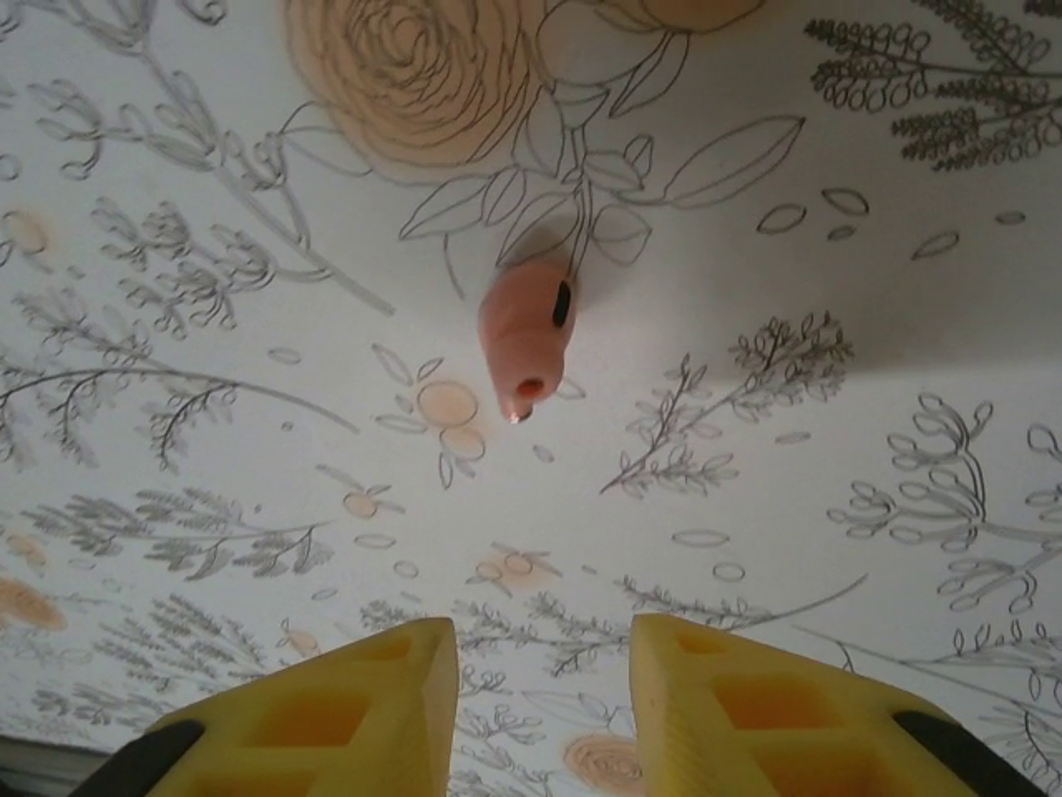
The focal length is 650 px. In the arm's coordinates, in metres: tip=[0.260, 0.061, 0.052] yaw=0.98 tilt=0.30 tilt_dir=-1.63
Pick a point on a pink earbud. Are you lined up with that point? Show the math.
Pink earbud: pixel (528, 308)
Spot straight below the gripper: (597, 458)
Gap right in the image: about -0.010 m
Gap up in the image: about 0.037 m
Image right, in the arm's axes = (cos(yaw), sin(yaw)) = (cos(0.98), sin(0.98)) = (0.557, 0.830)
Image up, in the arm's axes = (-sin(yaw), cos(yaw)) = (-0.830, 0.557)
Move = gap right * image right + gap up * image up = -0.010 * (0.557, 0.830) + 0.037 * (-0.830, 0.557) = (-0.036, 0.012) m
Target = tip + move = (0.260, 0.061) + (-0.036, 0.012) = (0.224, 0.073) m
Length of the move = sqrt((-0.036)^2 + 0.012^2) = 0.038 m
Lined up (within 0.02 m)? 0.038 >= 0.02, so no
